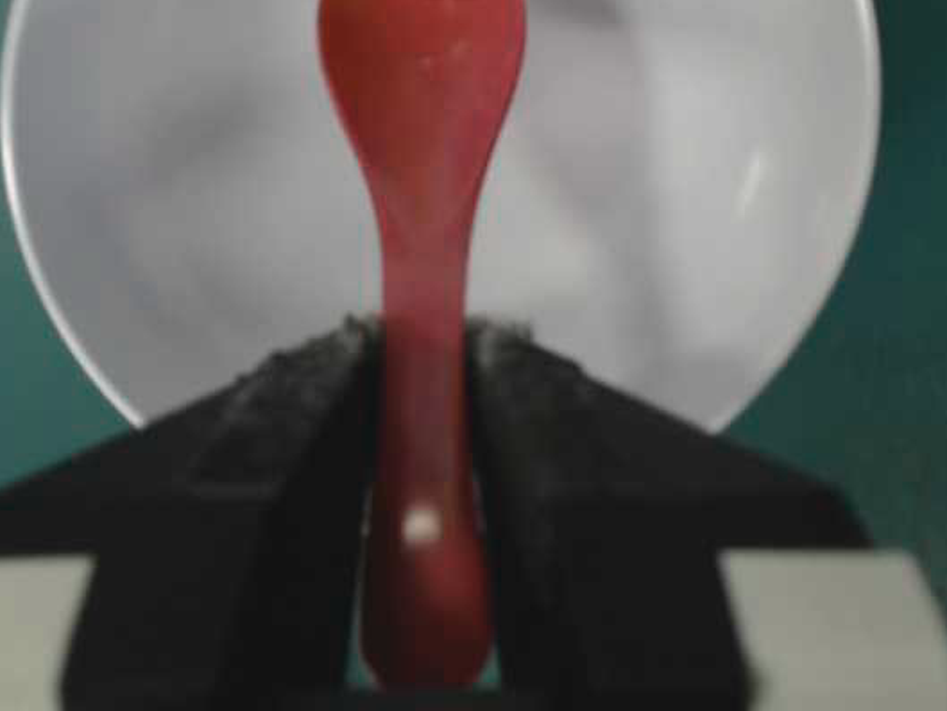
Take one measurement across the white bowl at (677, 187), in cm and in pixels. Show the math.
Real span: about 15.3 cm
Opposite edges: (2, 140), (876, 140)
Apparent span = 876 - 2 = 874 px
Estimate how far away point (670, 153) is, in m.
0.240
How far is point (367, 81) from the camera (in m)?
0.163
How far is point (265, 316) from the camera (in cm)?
24.7
